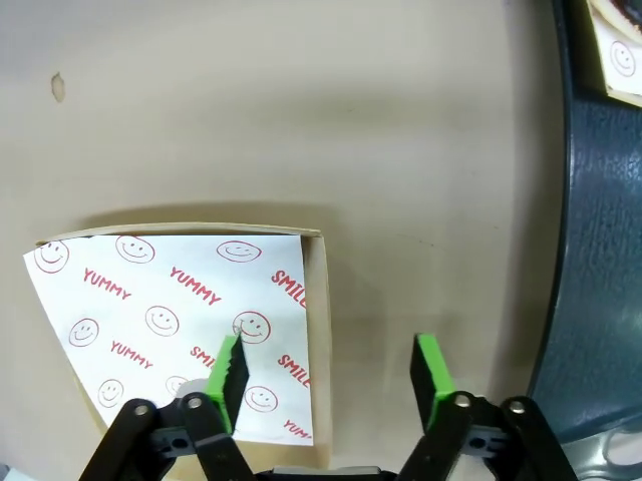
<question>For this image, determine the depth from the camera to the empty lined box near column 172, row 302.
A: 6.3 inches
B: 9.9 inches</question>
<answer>A</answer>
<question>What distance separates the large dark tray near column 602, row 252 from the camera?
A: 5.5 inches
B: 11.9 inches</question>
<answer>A</answer>
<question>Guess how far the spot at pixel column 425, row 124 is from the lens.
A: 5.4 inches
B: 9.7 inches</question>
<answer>A</answer>
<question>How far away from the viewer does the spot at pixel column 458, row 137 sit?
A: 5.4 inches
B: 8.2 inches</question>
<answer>A</answer>
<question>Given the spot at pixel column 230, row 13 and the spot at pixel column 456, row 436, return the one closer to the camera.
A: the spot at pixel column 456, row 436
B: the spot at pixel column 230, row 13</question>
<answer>A</answer>
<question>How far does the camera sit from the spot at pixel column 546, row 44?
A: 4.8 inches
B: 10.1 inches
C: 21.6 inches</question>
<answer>A</answer>
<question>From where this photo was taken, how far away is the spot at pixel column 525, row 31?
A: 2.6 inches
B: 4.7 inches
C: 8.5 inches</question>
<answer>B</answer>
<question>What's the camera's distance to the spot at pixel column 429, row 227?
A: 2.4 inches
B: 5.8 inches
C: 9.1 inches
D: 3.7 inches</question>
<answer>B</answer>
